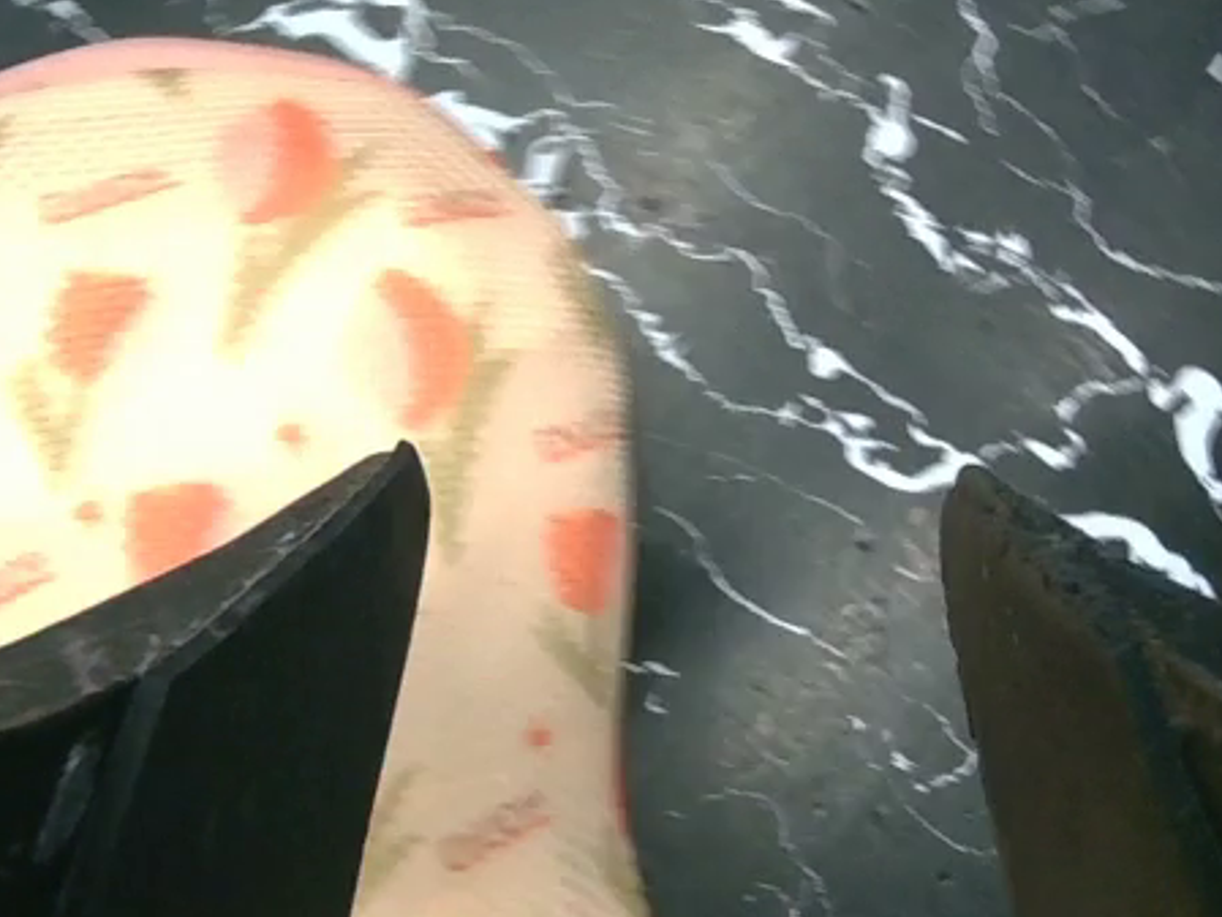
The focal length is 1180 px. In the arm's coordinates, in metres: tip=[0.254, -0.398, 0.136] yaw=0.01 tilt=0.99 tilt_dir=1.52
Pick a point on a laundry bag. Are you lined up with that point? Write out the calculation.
Laundry bag: at (104, 360)
Where the gripper would land if lowered straight down: (639, 488)
Error right in the picture ≈ -0.099 m
Error up in the picture ≈ 0.022 m
Picture right, in the arm's axes = (cos(yaw), sin(yaw)) = (cos(0.01), sin(0.01)) = (1.000, 0.010)
Picture up, in the arm's axes = (-sin(yaw), cos(yaw)) = (-0.010, 1.000)
Move = error right · picture right + error up · picture up = -0.099 · (1.000, 0.010) + 0.022 · (-0.010, 1.000) = (-0.099, 0.021) m
Target = tip + move = (0.254, -0.398) + (-0.099, 0.021) = (0.155, -0.377) m
Distance to move = √((-0.099)² + 0.021²) = 0.101 m
Lined up (within 0.02 m)? 0.101 ≥ 0.02, so no
